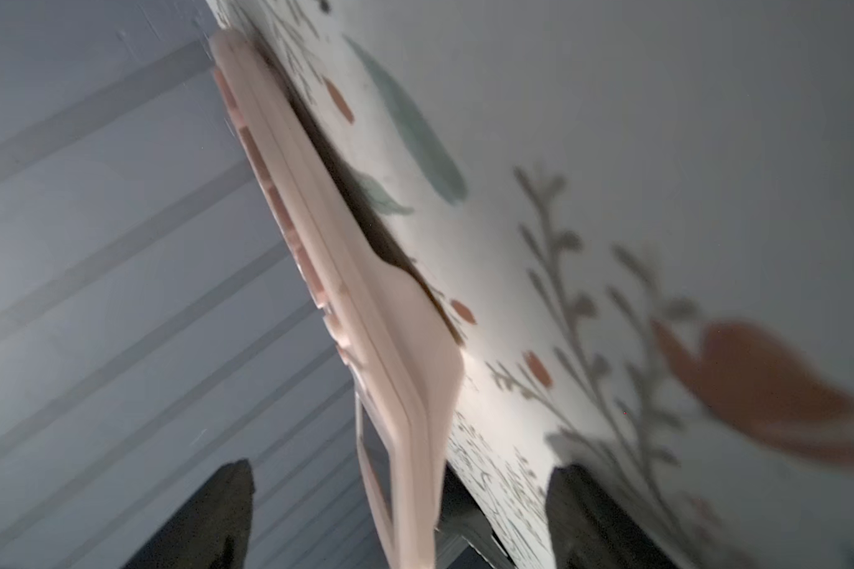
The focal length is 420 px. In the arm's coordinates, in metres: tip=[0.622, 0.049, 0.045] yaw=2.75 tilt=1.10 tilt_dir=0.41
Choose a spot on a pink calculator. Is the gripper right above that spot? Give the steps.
Pink calculator: pixel (388, 400)
Where the gripper would land: (412, 482)
Offset right in the picture ≈ -0.016 m
Offset up in the picture ≈ 0.003 m
Picture right, in the arm's axes = (cos(yaw), sin(yaw)) = (cos(2.75), sin(2.75)) = (-0.924, 0.382)
Picture up, in the arm's axes = (-sin(yaw), cos(yaw)) = (-0.382, -0.924)
Move = offset right × picture right + offset up × picture up = -0.016 × (-0.924, 0.382) + 0.003 × (-0.382, -0.924) = (0.014, -0.009) m
Goal = tip + move = (0.622, 0.049) + (0.014, -0.009) = (0.636, 0.040) m
Length of the move = √(0.014² + (-0.009)²) = 0.017 m
Lined up (within 0.02 m)? 0.017 < 0.02, so yes
